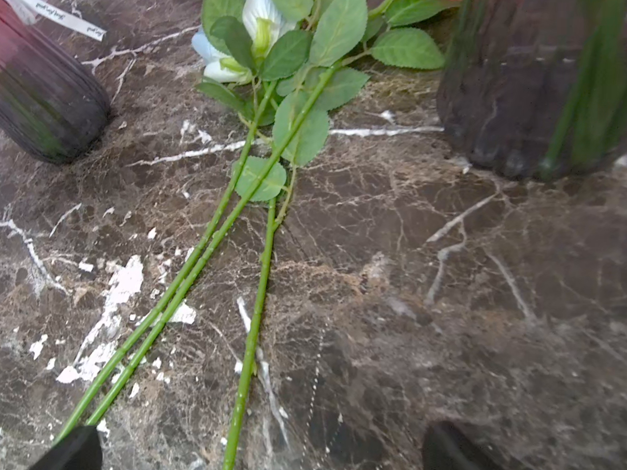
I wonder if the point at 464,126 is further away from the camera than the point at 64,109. no
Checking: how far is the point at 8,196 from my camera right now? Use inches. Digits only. 13.6
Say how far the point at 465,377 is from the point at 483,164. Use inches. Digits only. 4.4
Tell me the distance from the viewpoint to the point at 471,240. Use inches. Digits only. 8.4
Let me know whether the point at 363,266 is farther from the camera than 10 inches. no
